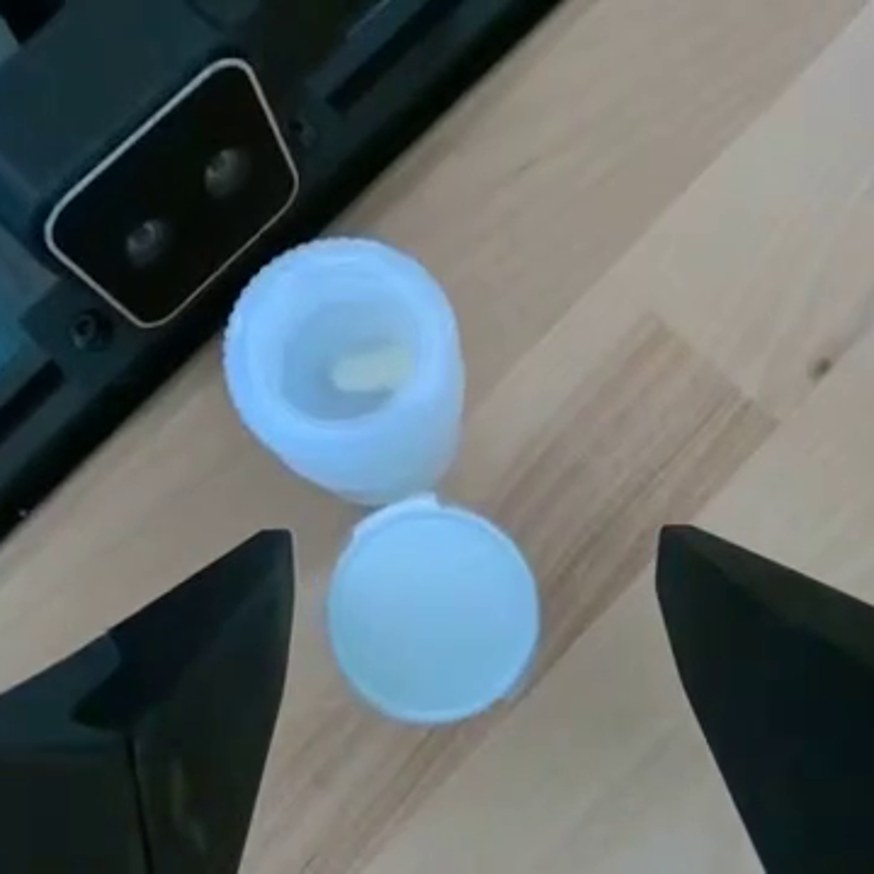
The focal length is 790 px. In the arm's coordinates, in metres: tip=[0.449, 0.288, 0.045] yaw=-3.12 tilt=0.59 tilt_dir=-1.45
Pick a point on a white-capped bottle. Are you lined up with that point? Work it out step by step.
White-capped bottle: pixel (433, 605)
Going straight down, the gripper lands at: (492, 563)
Offset right in the picture ≈ -0.008 m
Offset up in the picture ≈ -0.006 m
Picture right, in the arm's axes = (cos(yaw), sin(yaw)) = (cos(-3.12), sin(-3.12)) = (-1.000, -0.022)
Picture up, in the arm's axes = (-sin(yaw), cos(yaw)) = (0.022, -1.000)
Move = offset right × picture right + offset up × picture up = -0.008 × (-1.000, -0.022) + (-0.006) × (0.022, -1.000) = (0.008, 0.006) m
Goal = tip + move = (0.449, 0.288) + (0.008, 0.006) = (0.457, 0.294) m
Length of the move = √(0.008² + 0.006²) = 0.010 m
Lined up (within 0.02 m)? 0.010 < 0.02, so yes
